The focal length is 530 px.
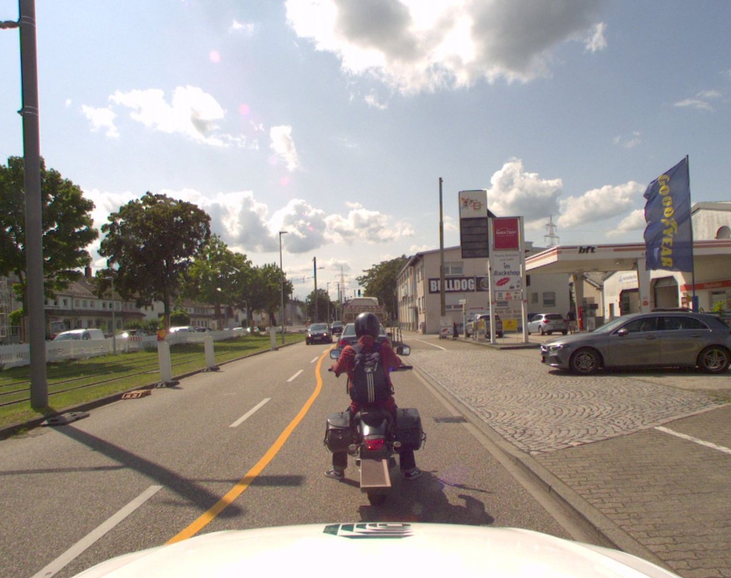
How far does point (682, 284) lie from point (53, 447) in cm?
4060

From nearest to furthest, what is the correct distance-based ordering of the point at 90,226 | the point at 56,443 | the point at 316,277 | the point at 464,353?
the point at 56,443, the point at 464,353, the point at 90,226, the point at 316,277

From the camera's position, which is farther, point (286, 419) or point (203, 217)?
point (203, 217)

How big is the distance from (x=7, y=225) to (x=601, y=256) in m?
28.6

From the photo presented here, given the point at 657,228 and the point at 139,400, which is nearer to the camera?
the point at 139,400

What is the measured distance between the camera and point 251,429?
25.1ft

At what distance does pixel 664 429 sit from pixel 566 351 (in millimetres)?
6156

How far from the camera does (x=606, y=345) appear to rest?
40.8ft

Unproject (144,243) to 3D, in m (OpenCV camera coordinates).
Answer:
(-17.03, -3.37, 40.87)

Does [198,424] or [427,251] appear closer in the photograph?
[198,424]

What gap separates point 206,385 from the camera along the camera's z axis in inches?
550

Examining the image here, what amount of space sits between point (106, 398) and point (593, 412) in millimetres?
9762

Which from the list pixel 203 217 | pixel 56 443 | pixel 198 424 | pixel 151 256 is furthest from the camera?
pixel 203 217

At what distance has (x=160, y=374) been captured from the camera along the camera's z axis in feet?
55.1

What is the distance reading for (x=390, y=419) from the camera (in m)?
4.80

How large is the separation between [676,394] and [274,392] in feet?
25.4

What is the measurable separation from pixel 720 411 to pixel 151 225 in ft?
126

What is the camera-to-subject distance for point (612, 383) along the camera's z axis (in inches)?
422

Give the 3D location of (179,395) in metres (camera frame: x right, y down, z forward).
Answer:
(-4.32, 2.43, 12.13)

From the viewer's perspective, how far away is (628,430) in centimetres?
663

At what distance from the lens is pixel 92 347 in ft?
95.4

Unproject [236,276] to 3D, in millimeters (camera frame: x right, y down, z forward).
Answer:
(-14376, -1334, 58902)

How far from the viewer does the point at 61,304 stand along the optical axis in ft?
193
